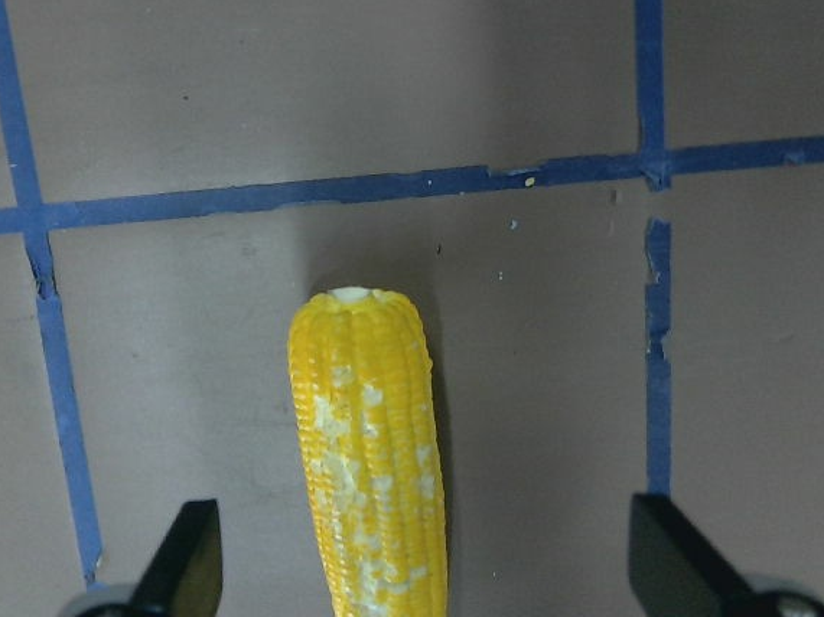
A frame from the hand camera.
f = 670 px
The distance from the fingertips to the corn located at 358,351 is 0.070 metres.
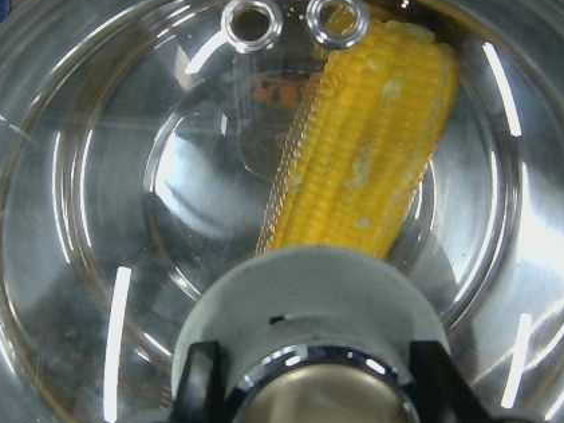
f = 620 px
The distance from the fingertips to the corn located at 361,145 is 0.089 metres.
